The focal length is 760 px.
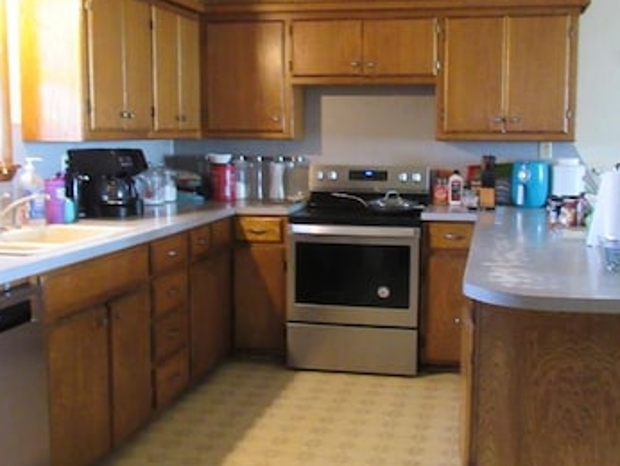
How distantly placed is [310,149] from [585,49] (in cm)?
174

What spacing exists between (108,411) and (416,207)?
6.68 ft

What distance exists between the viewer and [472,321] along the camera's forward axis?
2.30m

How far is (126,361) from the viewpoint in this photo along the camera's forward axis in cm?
310

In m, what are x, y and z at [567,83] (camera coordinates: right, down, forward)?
(1.42, -0.83, 4.11)

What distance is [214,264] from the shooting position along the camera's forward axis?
402cm

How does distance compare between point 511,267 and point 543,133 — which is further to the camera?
point 543,133

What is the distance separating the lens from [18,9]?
3.35 metres

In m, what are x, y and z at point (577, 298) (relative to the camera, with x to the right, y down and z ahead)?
(0.67, 0.16, 1.86)

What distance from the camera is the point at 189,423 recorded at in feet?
11.4

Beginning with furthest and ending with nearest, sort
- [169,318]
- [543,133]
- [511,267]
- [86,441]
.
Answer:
[543,133], [169,318], [86,441], [511,267]

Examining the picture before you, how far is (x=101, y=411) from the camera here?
2.92 meters

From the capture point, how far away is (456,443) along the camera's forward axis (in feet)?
10.5

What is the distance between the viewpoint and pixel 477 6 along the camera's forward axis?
4108 mm

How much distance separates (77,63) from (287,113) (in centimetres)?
143

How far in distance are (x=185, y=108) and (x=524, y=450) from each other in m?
2.92

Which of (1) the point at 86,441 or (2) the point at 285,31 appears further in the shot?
(2) the point at 285,31

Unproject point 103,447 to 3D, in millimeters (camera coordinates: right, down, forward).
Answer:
(-790, 822, 2947)

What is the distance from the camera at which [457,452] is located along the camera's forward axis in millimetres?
3111

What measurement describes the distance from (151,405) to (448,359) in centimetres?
164

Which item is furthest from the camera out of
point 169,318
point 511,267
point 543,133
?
point 543,133

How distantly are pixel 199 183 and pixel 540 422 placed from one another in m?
2.98

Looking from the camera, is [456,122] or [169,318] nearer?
[169,318]
